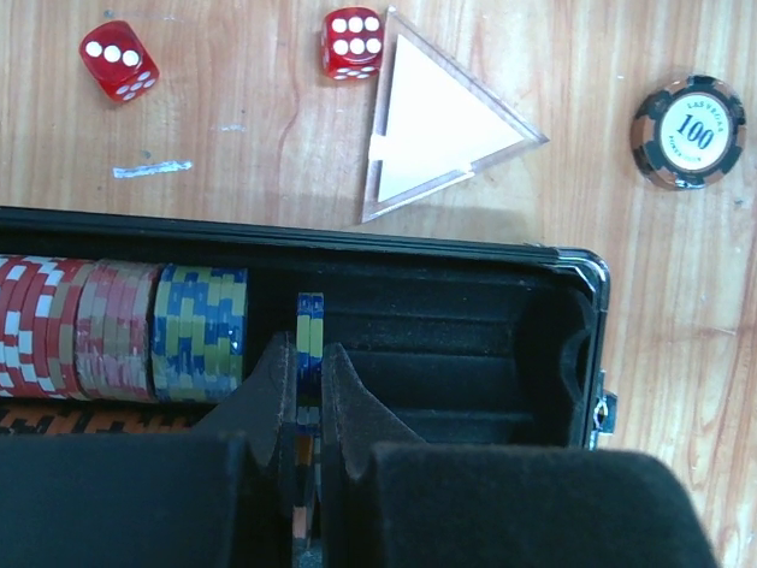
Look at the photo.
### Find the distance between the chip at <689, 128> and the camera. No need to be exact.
~7 inches

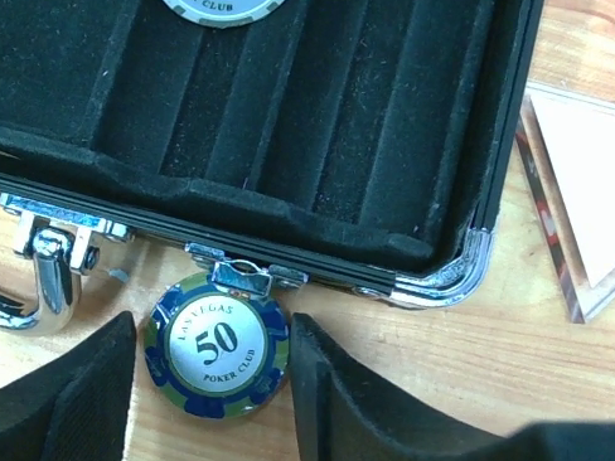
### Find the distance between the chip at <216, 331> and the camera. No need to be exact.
~6 inches

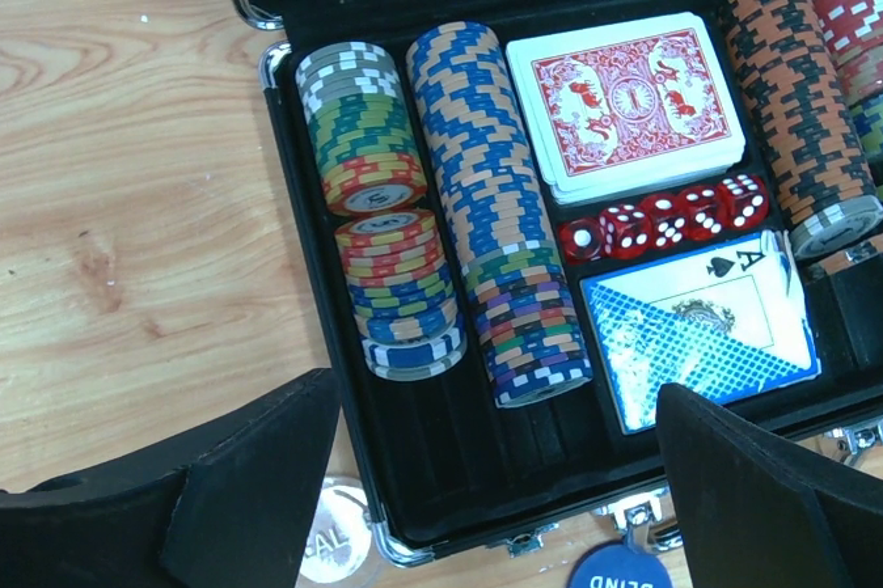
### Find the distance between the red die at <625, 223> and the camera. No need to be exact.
~9 inches

